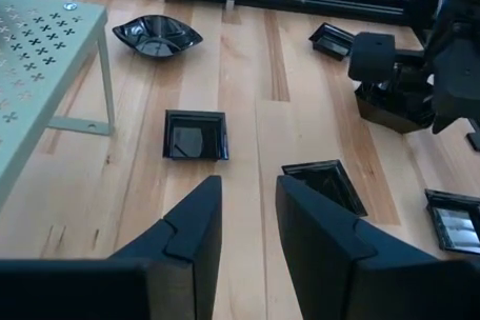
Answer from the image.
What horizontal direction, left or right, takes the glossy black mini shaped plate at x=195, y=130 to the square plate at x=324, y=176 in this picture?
Right.
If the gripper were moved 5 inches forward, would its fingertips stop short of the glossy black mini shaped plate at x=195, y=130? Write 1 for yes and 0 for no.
1
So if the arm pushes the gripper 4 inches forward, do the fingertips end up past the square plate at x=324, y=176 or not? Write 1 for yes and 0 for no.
0
